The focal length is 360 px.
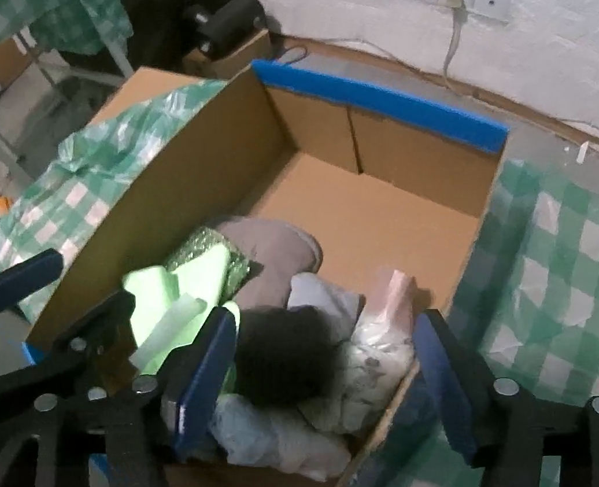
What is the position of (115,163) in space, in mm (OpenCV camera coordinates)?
(-247, -103, 425)

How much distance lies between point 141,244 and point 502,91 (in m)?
0.879

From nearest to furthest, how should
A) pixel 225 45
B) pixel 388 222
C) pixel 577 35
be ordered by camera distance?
1. pixel 388 222
2. pixel 577 35
3. pixel 225 45

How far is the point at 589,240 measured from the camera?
0.241m

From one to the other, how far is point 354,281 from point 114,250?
0.191 metres

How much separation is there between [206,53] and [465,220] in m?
0.926

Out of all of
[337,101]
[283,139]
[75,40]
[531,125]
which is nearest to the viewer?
[337,101]

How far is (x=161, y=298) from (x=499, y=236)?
274 mm

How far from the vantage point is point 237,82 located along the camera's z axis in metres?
0.280

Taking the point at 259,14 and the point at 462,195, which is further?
the point at 259,14

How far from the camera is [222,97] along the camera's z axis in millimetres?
274

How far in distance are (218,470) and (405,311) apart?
0.187 metres

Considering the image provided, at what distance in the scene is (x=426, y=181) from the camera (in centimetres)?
27.5

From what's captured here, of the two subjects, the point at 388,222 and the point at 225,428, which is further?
the point at 388,222

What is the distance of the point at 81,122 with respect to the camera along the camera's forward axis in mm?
1116

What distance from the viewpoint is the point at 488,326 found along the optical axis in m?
0.230

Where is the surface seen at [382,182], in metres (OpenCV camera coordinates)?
(0.075, -0.055, 0.316)

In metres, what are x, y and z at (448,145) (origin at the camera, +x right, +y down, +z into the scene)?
(0.102, -0.067, 0.223)

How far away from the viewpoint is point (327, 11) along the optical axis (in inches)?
33.55

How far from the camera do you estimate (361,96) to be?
0.238 meters

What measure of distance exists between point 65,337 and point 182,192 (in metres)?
0.187

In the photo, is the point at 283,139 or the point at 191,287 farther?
the point at 283,139

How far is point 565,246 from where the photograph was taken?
0.244m
